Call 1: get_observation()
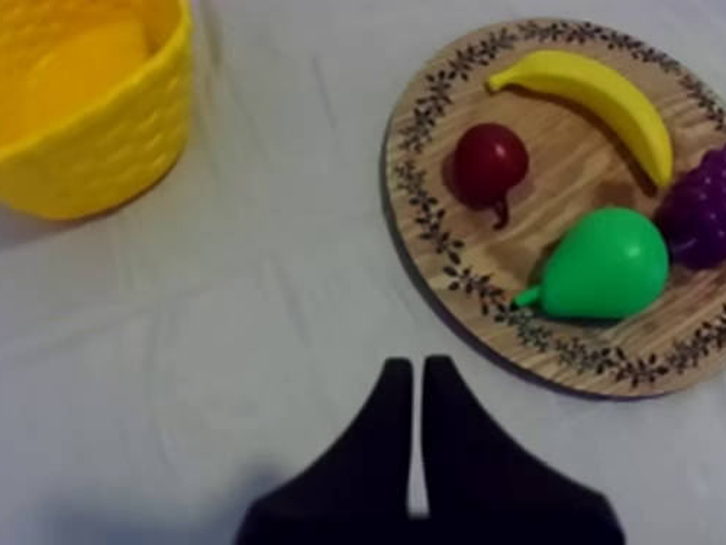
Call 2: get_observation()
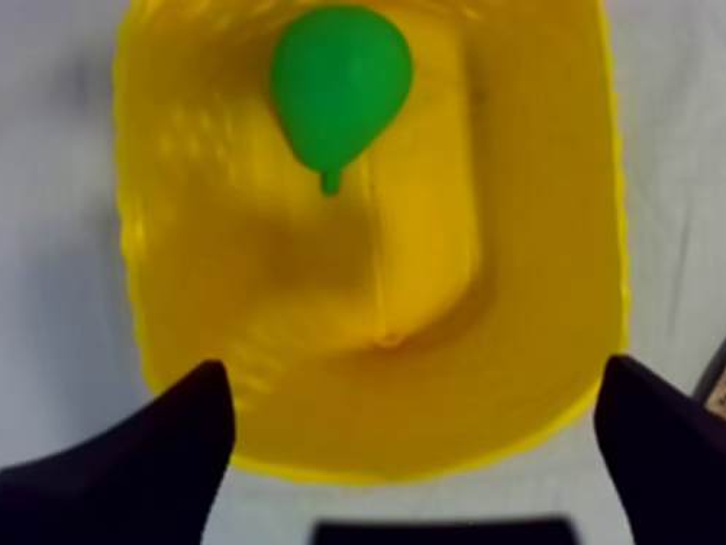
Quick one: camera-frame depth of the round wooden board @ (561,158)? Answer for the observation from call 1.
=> 15.7 in
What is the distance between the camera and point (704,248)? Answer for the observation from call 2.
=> 11.9 in
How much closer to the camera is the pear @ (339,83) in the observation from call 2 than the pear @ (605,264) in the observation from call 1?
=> 2.2 in
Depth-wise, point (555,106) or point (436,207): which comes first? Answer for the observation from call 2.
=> point (555,106)
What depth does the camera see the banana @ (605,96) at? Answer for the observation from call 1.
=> 15.1 in
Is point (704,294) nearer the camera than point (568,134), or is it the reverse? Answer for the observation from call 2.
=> point (568,134)
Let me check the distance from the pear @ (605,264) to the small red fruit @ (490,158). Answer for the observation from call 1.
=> 3.9 in
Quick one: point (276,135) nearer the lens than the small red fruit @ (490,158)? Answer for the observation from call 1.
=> no
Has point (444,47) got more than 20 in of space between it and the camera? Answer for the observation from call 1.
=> no
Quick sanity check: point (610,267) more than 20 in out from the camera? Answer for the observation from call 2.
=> no
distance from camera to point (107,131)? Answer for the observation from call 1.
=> 11.9 in
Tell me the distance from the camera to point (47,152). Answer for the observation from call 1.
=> 11.2 in
